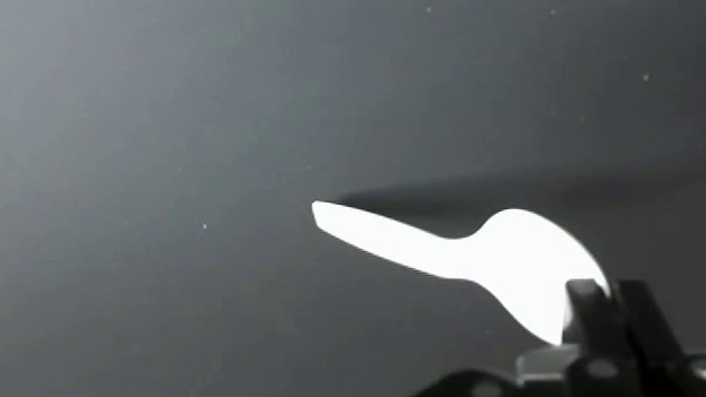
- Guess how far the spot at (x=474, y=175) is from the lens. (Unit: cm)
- 27.3 cm.
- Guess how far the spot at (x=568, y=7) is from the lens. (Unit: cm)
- 24.4 cm.
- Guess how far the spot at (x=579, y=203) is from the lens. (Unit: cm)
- 26.4 cm.
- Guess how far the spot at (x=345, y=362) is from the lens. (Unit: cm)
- 31.6 cm.
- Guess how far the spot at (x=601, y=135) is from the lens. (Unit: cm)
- 25.4 cm.
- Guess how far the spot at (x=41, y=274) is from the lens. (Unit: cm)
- 34.8 cm.
